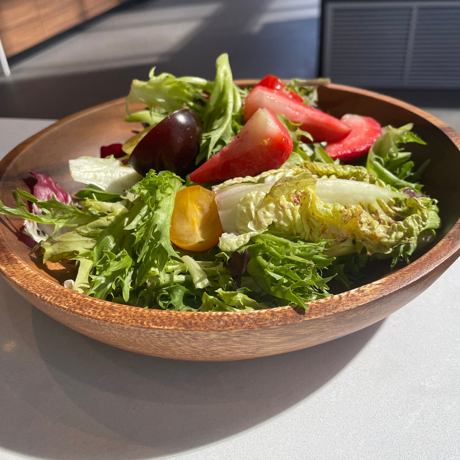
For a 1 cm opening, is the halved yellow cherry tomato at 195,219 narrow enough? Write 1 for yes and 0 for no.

0

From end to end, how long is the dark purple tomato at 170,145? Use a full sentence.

Tip to tip, the dark purple tomato at 170,145 measures about 3 cm.

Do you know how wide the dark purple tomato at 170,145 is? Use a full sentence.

The width of the dark purple tomato at 170,145 is 2 cm.

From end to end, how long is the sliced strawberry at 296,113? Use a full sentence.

Taking its longest dimension, the sliced strawberry at 296,113 measures about 4 cm.

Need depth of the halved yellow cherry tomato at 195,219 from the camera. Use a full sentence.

From the lens, the halved yellow cherry tomato at 195,219 is about 23 cm away.

